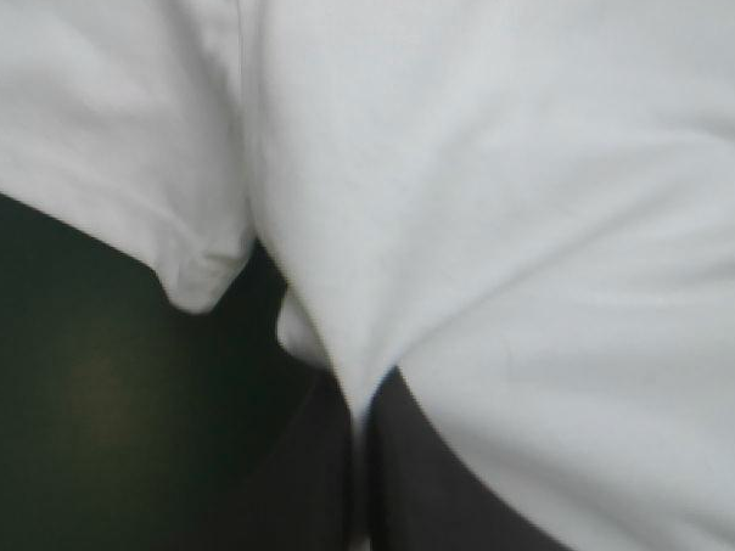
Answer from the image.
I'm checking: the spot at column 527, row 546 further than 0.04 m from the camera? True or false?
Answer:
True
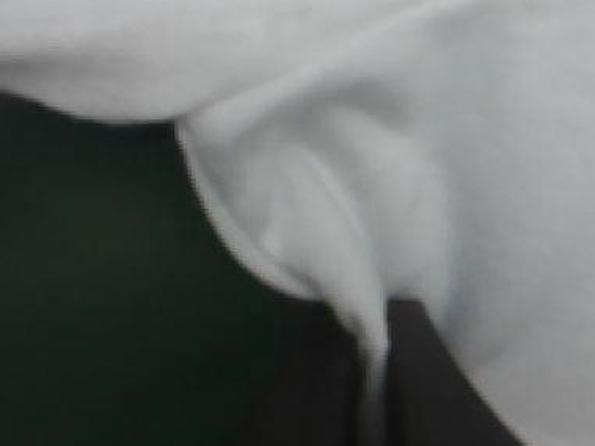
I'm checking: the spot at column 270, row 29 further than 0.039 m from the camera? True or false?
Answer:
True
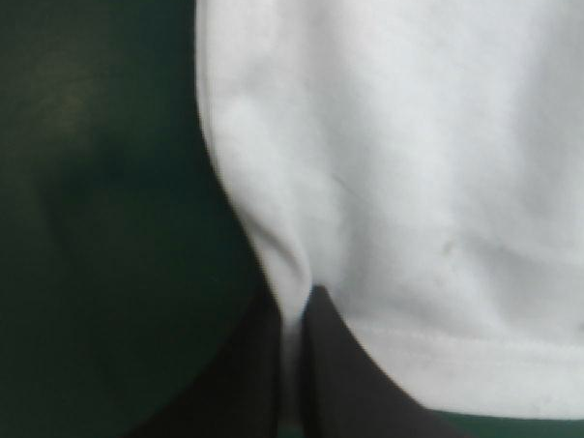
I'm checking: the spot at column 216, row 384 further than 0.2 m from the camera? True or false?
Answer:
False
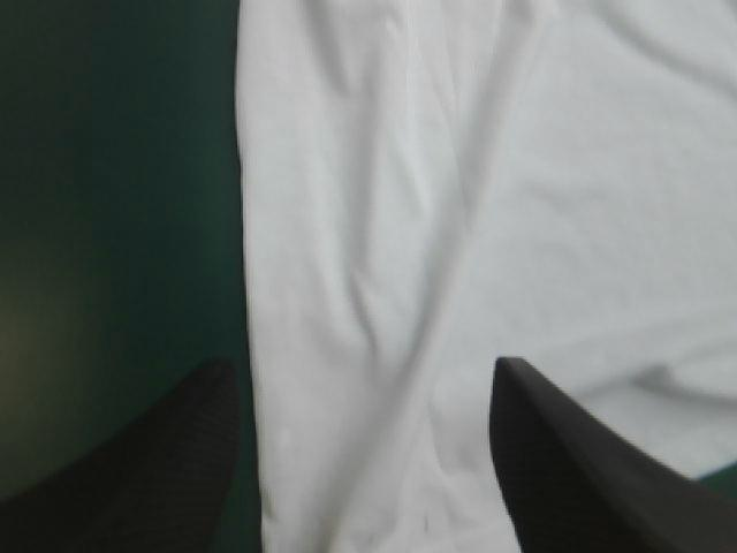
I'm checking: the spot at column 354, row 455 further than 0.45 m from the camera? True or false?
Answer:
False
